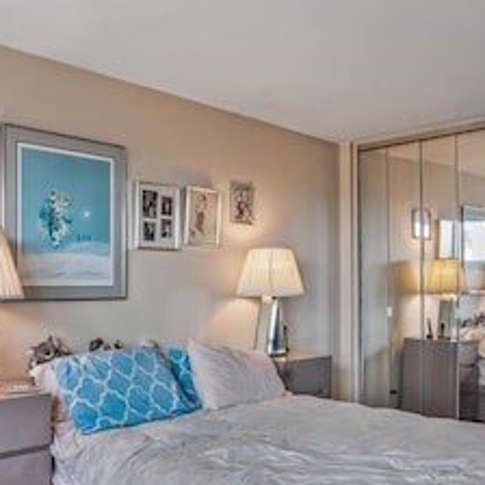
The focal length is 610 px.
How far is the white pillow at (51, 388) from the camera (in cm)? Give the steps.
Endpoints: (53, 359), (53, 433)
Physical span ≈ 35.5 cm
Span in the image = 433 - 359 = 74 px
Depth = focal length * physical span / span in the image = 610 * 35.5 / 74 = 292.6 cm
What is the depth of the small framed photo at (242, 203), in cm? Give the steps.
Endpoints: (242, 181), (242, 225)
Physical span ≈ 32.0 cm
Span in the image = 225 - 181 = 44 px
Depth = focal length * physical span / span in the image = 610 * 32.0 / 44 = 443.6 cm
